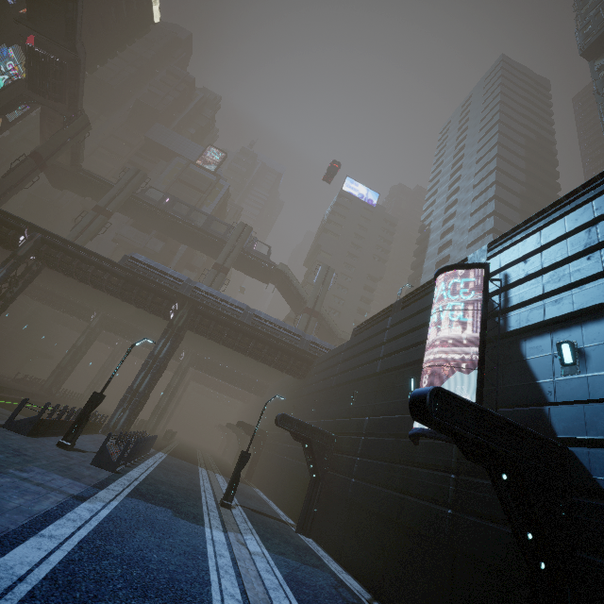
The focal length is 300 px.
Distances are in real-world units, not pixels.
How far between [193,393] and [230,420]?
11.9m

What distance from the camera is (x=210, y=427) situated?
251ft

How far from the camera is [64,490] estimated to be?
8.39 metres

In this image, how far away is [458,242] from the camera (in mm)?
42344

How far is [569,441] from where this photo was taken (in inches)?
263

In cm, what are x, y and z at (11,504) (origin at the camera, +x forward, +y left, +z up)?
(641, 616, -429)

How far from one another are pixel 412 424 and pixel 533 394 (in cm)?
466

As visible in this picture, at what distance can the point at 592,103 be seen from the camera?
75.9 meters

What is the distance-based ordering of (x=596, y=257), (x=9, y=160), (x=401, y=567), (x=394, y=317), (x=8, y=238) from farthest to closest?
(x=9, y=160)
(x=8, y=238)
(x=394, y=317)
(x=401, y=567)
(x=596, y=257)

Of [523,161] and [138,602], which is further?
[523,161]

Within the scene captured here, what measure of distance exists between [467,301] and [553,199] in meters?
46.3

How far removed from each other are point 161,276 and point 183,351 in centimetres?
2081

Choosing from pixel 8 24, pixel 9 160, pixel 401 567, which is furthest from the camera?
pixel 9 160

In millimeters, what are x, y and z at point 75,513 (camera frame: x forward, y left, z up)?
(7172, 5390, -5032)

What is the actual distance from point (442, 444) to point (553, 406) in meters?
3.66

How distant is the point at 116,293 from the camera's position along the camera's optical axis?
26.6 m

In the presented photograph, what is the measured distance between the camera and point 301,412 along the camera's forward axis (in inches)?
1027

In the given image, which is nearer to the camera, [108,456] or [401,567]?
[401,567]

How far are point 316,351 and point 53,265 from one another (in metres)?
24.4

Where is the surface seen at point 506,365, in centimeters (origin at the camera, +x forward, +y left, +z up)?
(922, -624, -194)

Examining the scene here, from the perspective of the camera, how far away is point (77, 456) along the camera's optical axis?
12.8 metres

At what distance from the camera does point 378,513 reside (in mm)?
11484

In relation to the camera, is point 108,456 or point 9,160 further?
point 9,160
